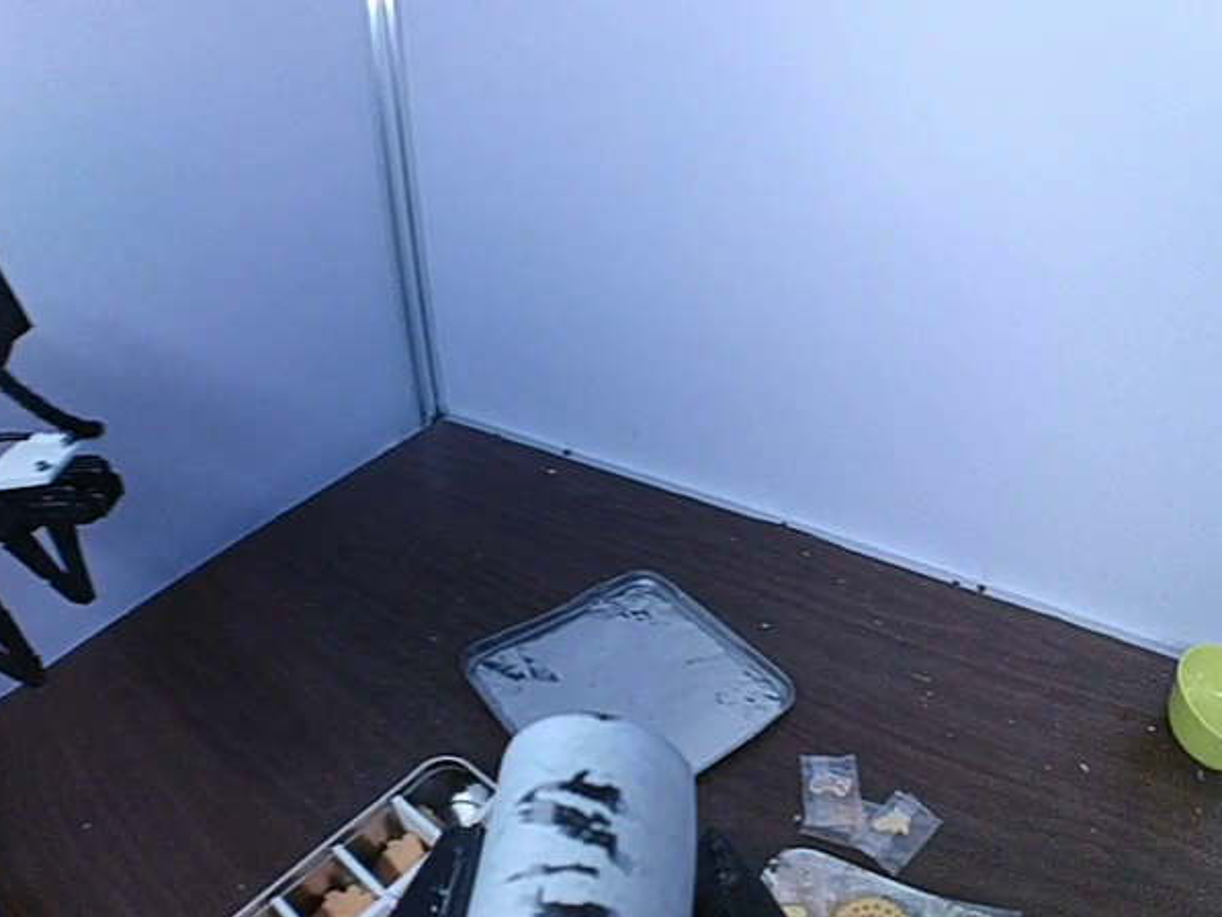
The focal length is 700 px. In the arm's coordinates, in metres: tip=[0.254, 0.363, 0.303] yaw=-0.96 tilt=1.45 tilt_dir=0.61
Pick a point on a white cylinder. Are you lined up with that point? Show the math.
White cylinder: pixel (582, 891)
Going straight down, the gripper lands at: (588, 858)
Error right in the image ≈ 0.001 m
Error up in the image ≈ -0.020 m
Image right, in the arm's axes = (cos(yaw), sin(yaw)) = (cos(-0.96), sin(-0.96)) = (0.574, -0.819)
Image up, in the arm's axes = (-sin(yaw), cos(yaw)) = (0.819, 0.574)
Move = error right × image right + error up × image up = 0.001 × (0.574, -0.819) + (-0.020) × (0.819, 0.574) = (-0.016, -0.012) m
New position = tip + move = (0.254, 0.363) + (-0.016, -0.012) = (0.238, 0.351) m
Length of the move = √((-0.016)² + (-0.012)²) = 0.02000 m
Lined up (within 0.02 m)? 0.02000 ≥ 0.02, so no
